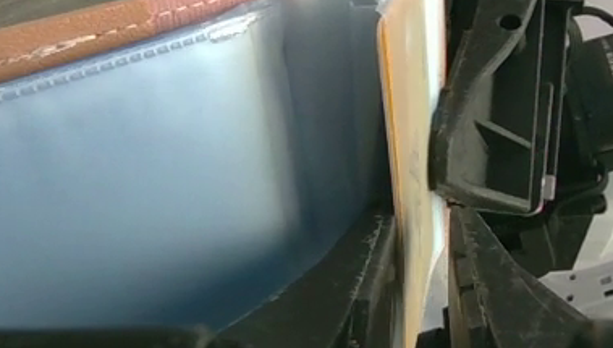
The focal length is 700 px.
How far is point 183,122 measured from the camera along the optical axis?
0.124m

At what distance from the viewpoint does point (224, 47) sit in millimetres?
124

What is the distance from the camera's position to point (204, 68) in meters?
0.123

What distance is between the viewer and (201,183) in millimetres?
128

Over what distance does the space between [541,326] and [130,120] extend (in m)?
0.075

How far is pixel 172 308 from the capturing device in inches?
5.25

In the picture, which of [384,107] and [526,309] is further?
[384,107]

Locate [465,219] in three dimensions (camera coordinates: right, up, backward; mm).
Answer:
(29, -8, -125)

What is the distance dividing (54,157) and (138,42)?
0.023m

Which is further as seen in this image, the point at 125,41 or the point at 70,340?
the point at 125,41

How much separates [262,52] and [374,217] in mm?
36

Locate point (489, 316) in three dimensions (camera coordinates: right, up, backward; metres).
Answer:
(0.022, -0.017, -0.083)

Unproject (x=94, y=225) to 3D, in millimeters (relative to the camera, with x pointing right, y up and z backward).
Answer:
(-34, -8, -125)

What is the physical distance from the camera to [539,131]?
242 mm

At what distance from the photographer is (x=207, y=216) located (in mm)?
130

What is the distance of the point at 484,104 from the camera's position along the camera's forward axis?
22.1 centimetres

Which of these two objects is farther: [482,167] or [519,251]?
[519,251]

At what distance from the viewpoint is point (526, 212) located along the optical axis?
0.762ft

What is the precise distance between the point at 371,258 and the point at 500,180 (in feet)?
0.426

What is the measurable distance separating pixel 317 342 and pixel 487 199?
0.145 m

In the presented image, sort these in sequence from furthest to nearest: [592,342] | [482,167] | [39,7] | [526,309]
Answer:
1. [39,7]
2. [482,167]
3. [526,309]
4. [592,342]

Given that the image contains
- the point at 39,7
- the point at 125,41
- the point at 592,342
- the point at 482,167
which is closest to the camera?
the point at 592,342
